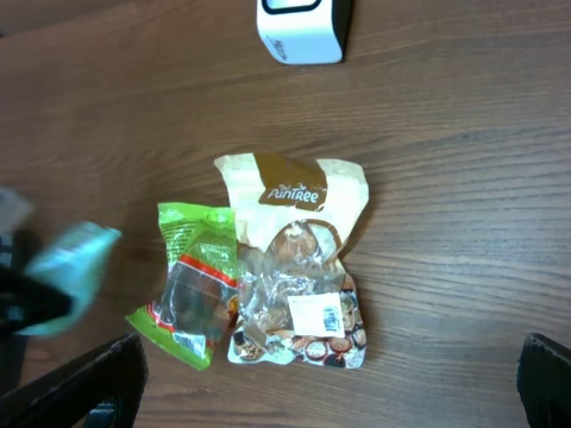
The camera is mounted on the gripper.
If a tool sweeps the white barcode label @ column 315, row 309 leftward in the camera image, does the white barcode label @ column 315, row 309 get closer to the green packet @ column 183, row 321? yes
If the green packet @ column 183, row 321 slid straight away from the gripper, which way would it move across this image, right or left? left
